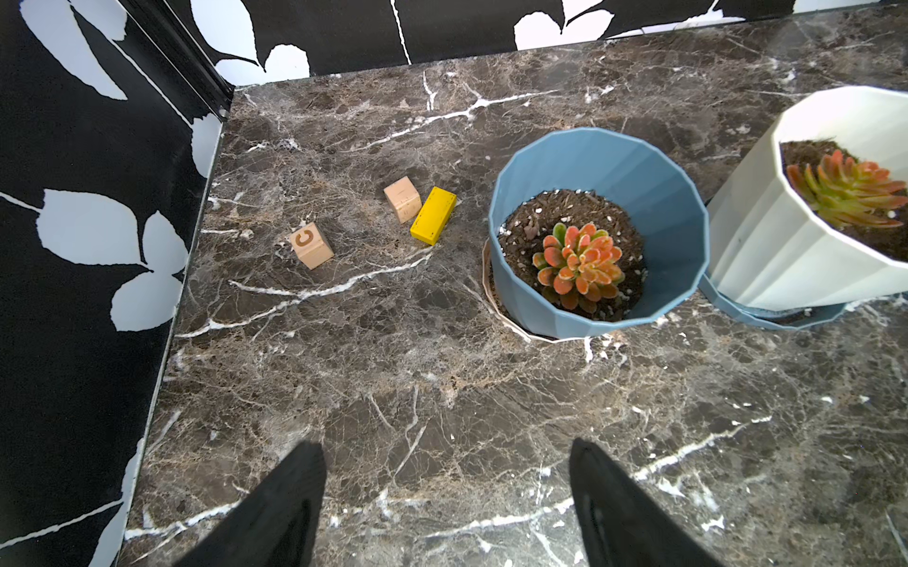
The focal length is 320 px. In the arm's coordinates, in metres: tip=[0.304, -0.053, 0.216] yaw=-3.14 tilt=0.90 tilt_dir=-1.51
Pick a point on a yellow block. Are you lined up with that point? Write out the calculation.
Yellow block: at (432, 215)
Spot straight below the gripper: (461, 438)
Error right in the image ≈ -0.027 m
Error up in the image ≈ 0.205 m
Image right, in the arm's axes = (cos(yaw), sin(yaw)) = (cos(-3.14), sin(-3.14)) = (-1.000, -0.002)
Image up, in the arm's axes = (-sin(yaw), cos(yaw)) = (0.002, -1.000)
Move = error right × image right + error up × image up = -0.027 × (-1.000, -0.002) + 0.205 × (0.002, -1.000) = (0.027, -0.205) m
Goal = tip + move = (0.304, -0.053) + (0.027, -0.205) = (0.331, -0.258) m
Length of the move = √(0.027² + (-0.205)²) = 0.207 m
Lined up (within 0.02 m)? 0.207 ≥ 0.02, so no
